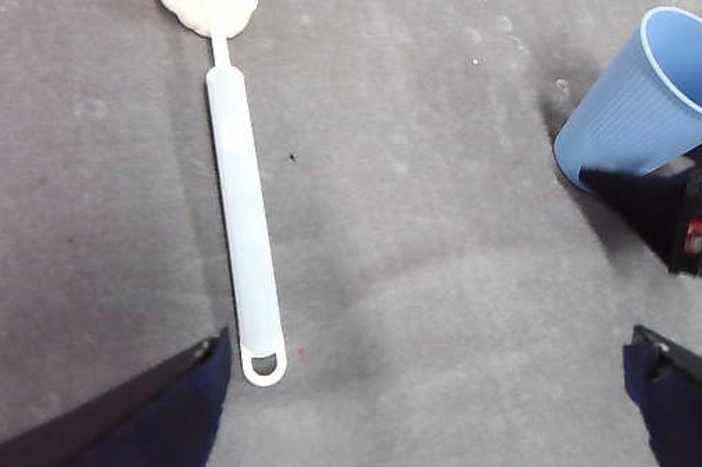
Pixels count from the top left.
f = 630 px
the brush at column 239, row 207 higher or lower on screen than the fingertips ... higher
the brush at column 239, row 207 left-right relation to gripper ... left
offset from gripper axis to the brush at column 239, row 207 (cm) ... 9.1 left, then 2.6 down
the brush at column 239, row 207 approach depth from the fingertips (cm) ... 16.7
